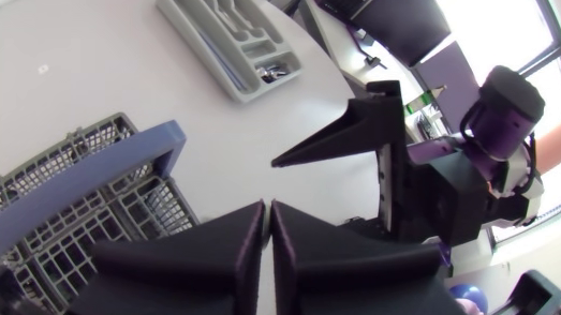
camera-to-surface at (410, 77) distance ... 1797 millimetres
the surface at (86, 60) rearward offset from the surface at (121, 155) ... 183 millimetres
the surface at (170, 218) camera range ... 204 millimetres
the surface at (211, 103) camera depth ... 435 millimetres
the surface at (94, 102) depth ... 289 millimetres
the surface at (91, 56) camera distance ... 302 millimetres
